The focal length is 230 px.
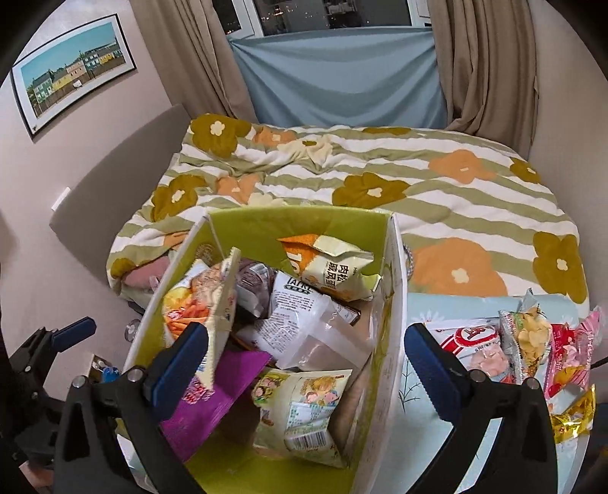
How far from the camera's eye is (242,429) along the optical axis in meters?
0.223

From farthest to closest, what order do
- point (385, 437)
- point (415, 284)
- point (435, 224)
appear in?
point (435, 224), point (415, 284), point (385, 437)

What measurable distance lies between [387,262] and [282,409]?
179mm

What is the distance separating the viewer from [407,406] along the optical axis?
0.211 metres

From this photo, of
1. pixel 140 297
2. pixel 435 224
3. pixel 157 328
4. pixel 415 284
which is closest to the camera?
pixel 157 328

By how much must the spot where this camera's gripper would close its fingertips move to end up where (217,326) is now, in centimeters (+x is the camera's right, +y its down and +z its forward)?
(-7.0, 1.7, 4.1)

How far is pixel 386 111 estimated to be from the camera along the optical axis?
1124 mm

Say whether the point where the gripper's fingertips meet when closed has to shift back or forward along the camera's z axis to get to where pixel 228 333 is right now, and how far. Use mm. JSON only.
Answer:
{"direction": "forward", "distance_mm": 57}

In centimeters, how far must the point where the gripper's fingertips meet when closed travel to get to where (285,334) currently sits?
10.1

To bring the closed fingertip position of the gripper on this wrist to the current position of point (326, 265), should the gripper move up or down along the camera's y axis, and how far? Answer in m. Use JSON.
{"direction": "up", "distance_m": 0.031}

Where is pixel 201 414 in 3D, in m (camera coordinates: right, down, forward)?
(-0.091, 0.137, 0.158)

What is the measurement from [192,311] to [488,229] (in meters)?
0.737

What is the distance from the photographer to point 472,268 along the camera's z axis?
1.540 ft

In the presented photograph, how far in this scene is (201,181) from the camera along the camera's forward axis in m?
0.881

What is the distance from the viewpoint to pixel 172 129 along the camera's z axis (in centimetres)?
104.6

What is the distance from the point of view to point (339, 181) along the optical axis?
76.8 cm

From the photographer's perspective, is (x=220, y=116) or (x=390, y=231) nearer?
(x=390, y=231)

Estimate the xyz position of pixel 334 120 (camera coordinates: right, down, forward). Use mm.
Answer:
(189, -863, 1256)

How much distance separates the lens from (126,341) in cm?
90.7

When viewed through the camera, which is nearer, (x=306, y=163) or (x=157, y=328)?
(x=157, y=328)

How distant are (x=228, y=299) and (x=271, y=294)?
76 mm

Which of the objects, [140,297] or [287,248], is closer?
[287,248]

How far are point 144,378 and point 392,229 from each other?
0.232 m

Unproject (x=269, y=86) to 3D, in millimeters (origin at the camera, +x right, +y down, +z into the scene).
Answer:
(-214, -1049, 1120)

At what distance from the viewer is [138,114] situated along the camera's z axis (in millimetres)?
873

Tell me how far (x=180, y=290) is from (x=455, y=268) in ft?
1.848

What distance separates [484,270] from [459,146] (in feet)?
1.964
